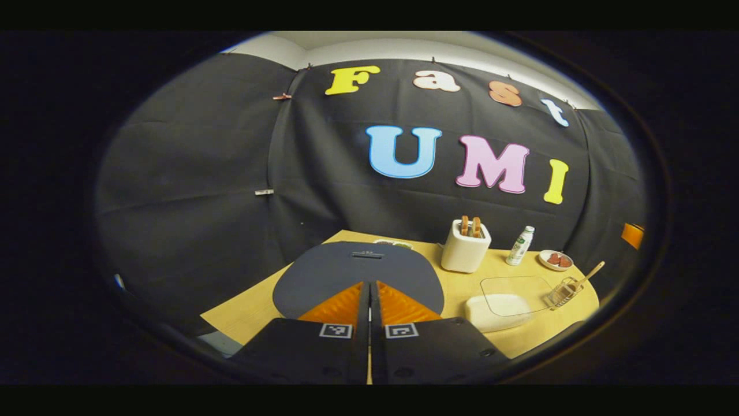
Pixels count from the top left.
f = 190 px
The range from the camera to the spot at [332, 182] is 0.899 m.
The estimated depth of the spot at [369, 197] from the camera is 0.896 m.
The spot at [348, 236] has a depth from the camera of 0.920 m.
The distance between the camera and the spot at [481, 148] comes out to 0.683 m.
Comparing the spot at [293, 211] with the spot at [366, 108], the object at greater depth is the spot at [293, 211].
The camera is separated from the spot at [499, 274] by 0.529 m.
